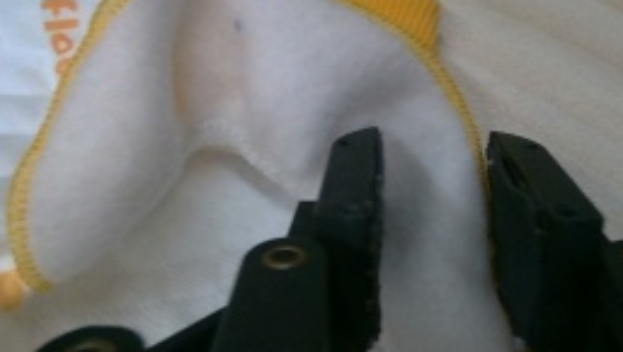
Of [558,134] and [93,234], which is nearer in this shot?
[93,234]

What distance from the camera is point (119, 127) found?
3.53 inches

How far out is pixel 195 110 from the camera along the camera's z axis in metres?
0.103

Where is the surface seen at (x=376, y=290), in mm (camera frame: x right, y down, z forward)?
(10, 16, 76)

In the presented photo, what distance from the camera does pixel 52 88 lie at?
0.105 metres

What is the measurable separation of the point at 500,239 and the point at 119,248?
69 millimetres

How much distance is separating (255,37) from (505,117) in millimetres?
58

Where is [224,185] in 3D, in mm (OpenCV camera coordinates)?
(-16, 2, 103)

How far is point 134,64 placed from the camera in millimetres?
92

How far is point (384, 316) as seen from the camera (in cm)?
8.7

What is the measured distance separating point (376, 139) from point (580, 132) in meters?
0.051

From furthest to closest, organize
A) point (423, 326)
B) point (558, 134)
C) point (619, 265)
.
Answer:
point (558, 134), point (423, 326), point (619, 265)

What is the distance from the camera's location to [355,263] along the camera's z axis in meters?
0.072

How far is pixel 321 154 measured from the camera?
98 mm

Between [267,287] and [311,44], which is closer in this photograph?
[267,287]

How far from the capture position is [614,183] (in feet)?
0.347

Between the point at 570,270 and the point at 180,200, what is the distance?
0.070m

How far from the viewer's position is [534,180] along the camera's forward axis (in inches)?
3.01

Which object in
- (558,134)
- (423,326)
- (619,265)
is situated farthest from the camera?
(558,134)

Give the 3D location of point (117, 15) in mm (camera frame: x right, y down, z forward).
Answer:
(-32, -27, 93)

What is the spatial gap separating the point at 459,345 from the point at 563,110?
60 millimetres

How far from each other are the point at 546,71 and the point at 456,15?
0.026m
